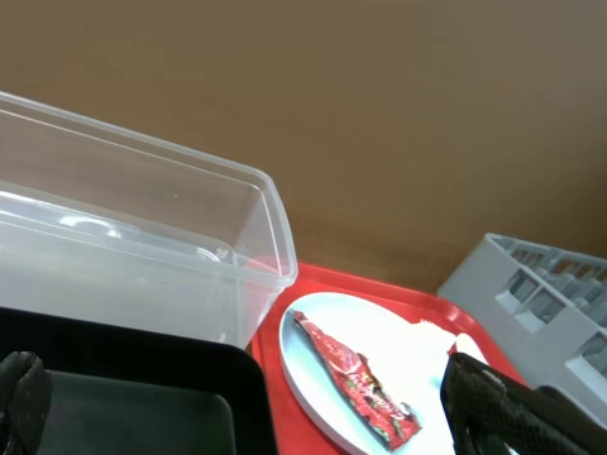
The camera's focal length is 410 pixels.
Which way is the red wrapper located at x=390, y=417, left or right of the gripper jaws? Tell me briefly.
right
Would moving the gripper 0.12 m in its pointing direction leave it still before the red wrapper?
yes
